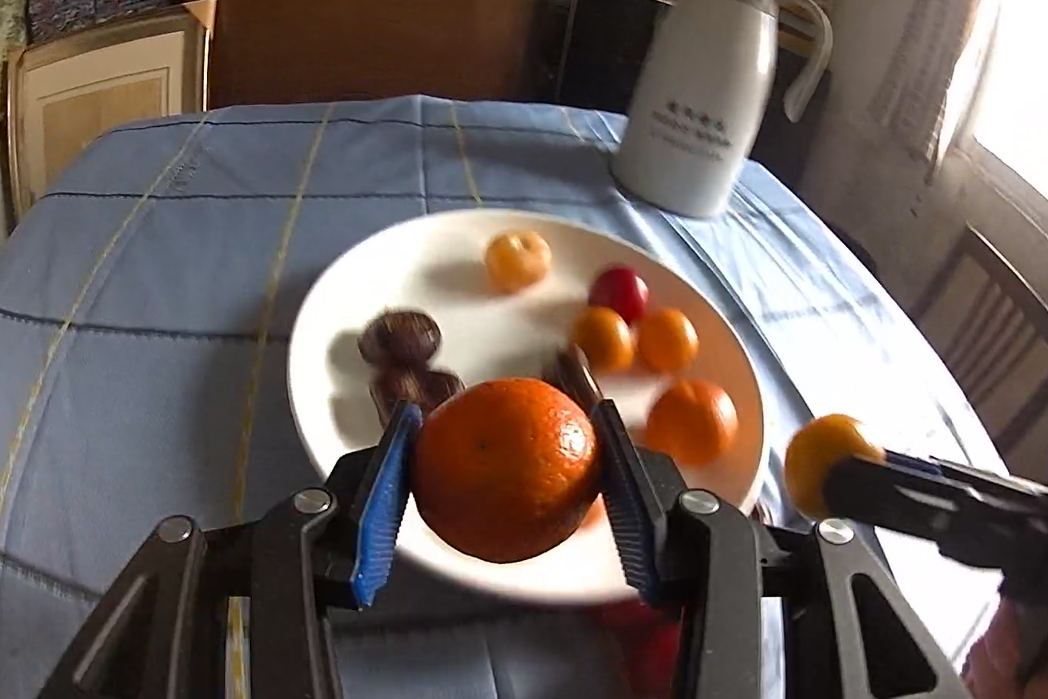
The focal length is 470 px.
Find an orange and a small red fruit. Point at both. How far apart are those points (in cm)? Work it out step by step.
Orange: at (504, 457), depth ≈ 9.4 cm
Small red fruit: at (619, 288), depth ≈ 28.3 cm
Gap in the image plane ≈ 8.0 cm
Depth gap = 28.3 - 9.4 = 18.9 cm
Total distance = √(gap in the image plane² + depth gap²) = √(8.0² + 18.9²) = 20.5 cm
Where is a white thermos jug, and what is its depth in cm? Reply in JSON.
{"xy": [708, 70], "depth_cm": 38.0}
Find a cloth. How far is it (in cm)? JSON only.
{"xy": [108, 385], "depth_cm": 19.6}
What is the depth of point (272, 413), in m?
0.217
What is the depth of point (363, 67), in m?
0.999
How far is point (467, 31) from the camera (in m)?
1.015
